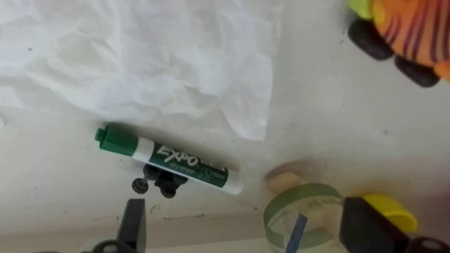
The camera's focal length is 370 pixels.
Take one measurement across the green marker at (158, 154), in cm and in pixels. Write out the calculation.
True size ≈ 12.0 cm
Edges: (96, 133), (242, 184)
Size in the image = √((242 − 96)² + (184 − 133)²) = 155 px
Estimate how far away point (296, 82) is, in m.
0.246
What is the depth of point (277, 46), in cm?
22.5
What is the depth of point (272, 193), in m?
0.313
